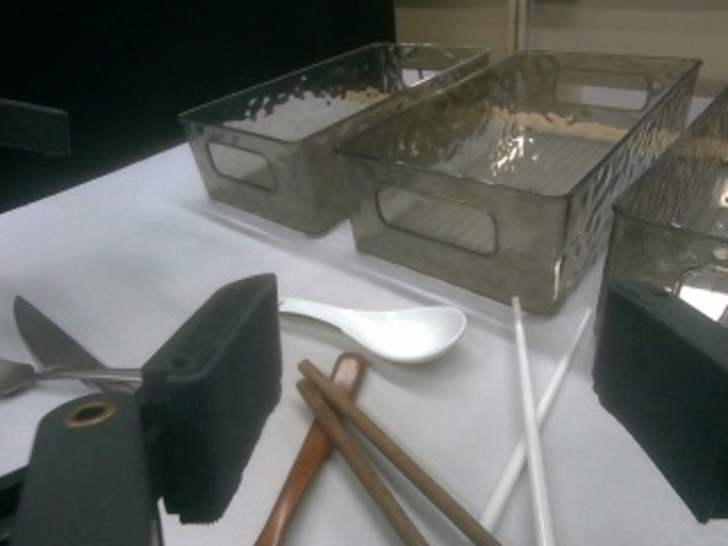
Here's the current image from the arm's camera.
Distance of the point at x=183, y=192 relative to the point at x=465, y=433 (cm)? No need to be exact.

37 cm

nearer the camera? the point at x=465, y=433 or the point at x=515, y=346

The point at x=465, y=433

which is deeper the point at x=676, y=328 or the point at x=622, y=83

The point at x=622, y=83

I'd like the distance from the camera to the point at x=717, y=151. Answer in cm. No need to be exact.

34 cm

Depth estimate for the point at x=183, y=192, please. Answer in cm. No need to be exact.

48 cm

How far into the scene is the point at x=631, y=194, counting from the camera (cm)? No need to be exact.

22 cm

